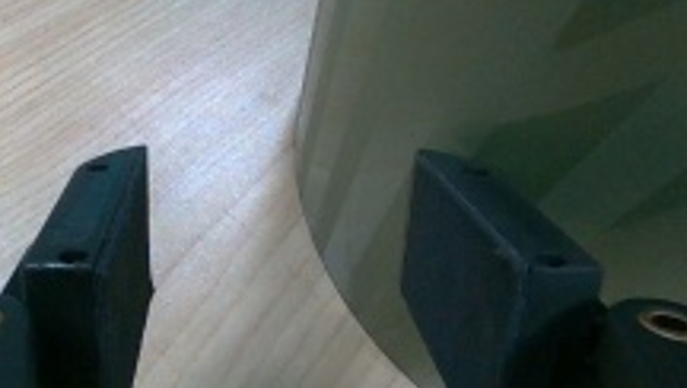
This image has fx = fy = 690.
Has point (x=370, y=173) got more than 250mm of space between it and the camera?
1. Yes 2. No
2.
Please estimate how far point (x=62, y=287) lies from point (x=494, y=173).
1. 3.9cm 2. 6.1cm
2.
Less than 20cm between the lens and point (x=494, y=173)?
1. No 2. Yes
2.
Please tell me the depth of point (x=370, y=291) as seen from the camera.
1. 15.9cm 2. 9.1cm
1.
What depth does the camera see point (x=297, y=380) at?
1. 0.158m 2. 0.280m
1.
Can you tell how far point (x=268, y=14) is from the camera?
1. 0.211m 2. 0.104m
1.
